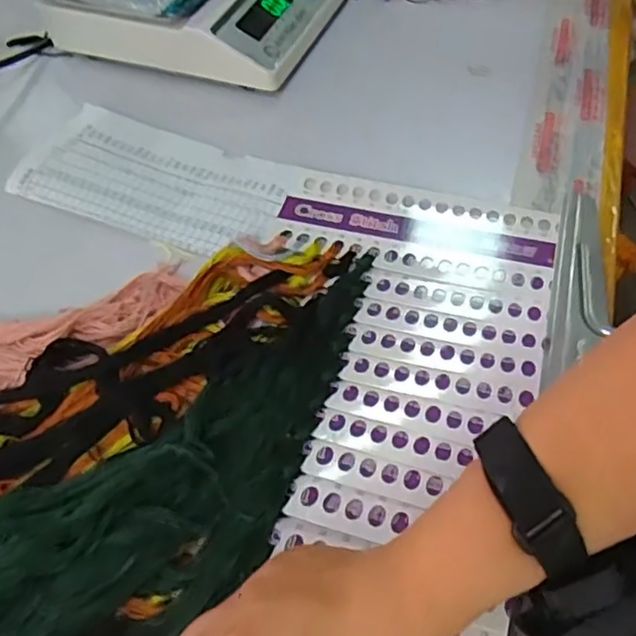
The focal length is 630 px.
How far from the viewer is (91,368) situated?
42.5 cm

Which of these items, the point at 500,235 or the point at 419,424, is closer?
the point at 419,424

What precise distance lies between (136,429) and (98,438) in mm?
22

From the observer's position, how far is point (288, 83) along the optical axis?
0.611 m

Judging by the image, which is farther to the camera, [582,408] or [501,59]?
[501,59]

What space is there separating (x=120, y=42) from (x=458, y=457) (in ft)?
1.645

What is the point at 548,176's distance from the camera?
0.497 metres

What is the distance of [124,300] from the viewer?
0.465m

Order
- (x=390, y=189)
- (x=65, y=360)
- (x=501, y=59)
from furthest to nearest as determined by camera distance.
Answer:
(x=501, y=59), (x=390, y=189), (x=65, y=360)

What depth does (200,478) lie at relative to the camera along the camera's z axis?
14.43 inches

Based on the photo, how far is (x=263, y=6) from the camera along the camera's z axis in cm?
61.8

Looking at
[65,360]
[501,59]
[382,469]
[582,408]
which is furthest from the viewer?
[501,59]

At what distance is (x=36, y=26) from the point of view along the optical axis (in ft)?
2.305

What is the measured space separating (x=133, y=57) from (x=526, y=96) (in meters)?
0.388

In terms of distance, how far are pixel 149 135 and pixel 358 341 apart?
0.286 meters

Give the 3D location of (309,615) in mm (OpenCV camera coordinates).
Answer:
(-1, 125, 283)

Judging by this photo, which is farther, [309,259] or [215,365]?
[309,259]

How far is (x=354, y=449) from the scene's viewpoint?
387mm

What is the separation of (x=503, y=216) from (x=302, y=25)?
306 millimetres

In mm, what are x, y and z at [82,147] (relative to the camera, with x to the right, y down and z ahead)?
(-193, -146, 568)

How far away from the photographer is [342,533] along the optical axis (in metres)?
0.361

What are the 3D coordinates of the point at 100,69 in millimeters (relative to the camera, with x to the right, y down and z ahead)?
(-209, -247, 653)

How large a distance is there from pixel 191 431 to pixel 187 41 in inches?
14.86
